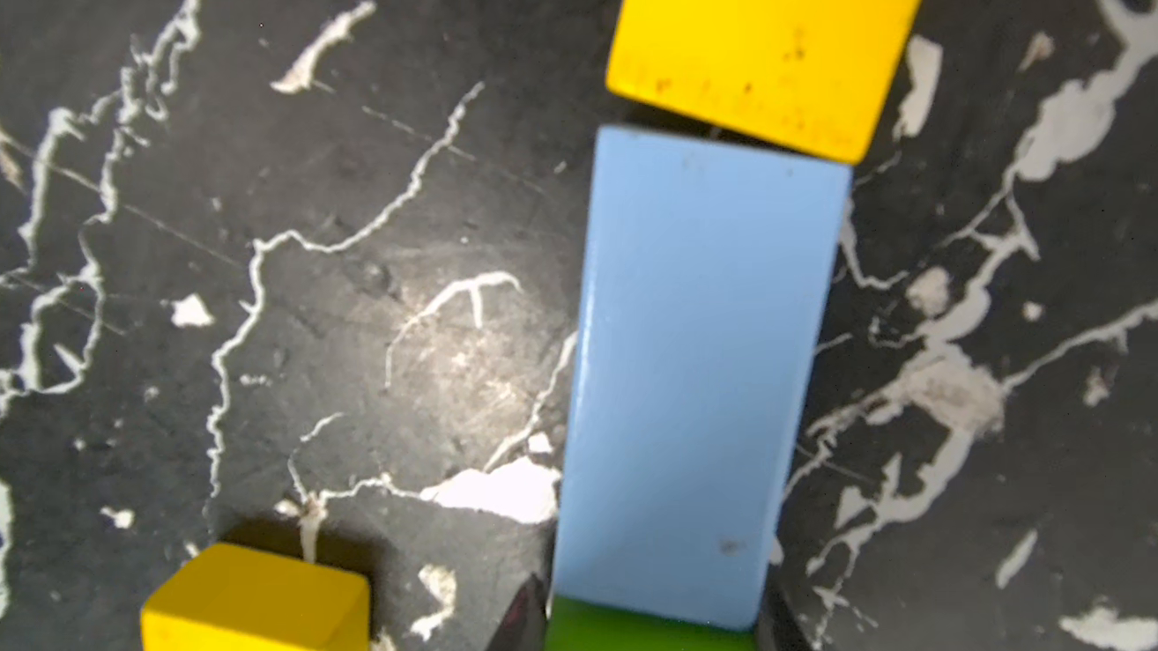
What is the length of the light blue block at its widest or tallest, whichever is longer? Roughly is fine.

0.06 meters

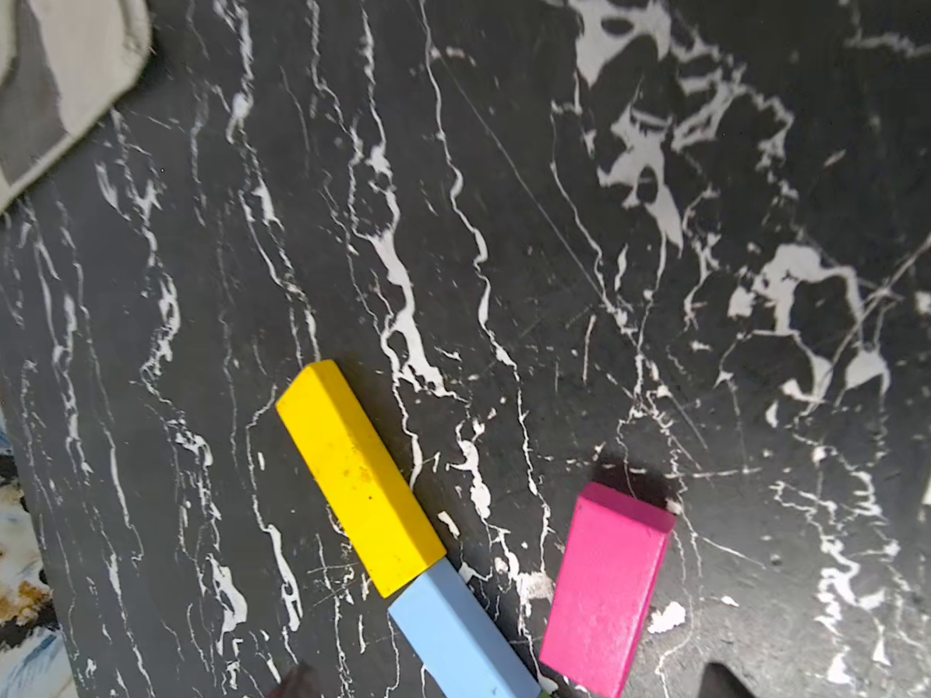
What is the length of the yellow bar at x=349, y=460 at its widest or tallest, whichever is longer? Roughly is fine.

0.09 meters

